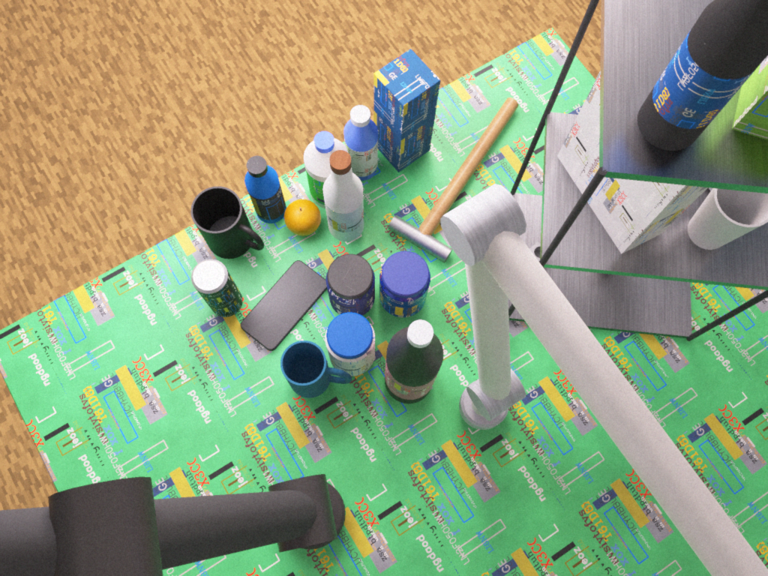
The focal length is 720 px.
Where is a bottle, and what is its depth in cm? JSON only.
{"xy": [343, 199], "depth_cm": 105.7}
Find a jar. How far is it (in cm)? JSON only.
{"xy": [350, 343], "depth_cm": 101.6}
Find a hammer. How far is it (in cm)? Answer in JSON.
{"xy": [453, 190], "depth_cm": 120.6}
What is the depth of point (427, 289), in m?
1.078
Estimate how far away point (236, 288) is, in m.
1.113
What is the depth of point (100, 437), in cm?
109.8
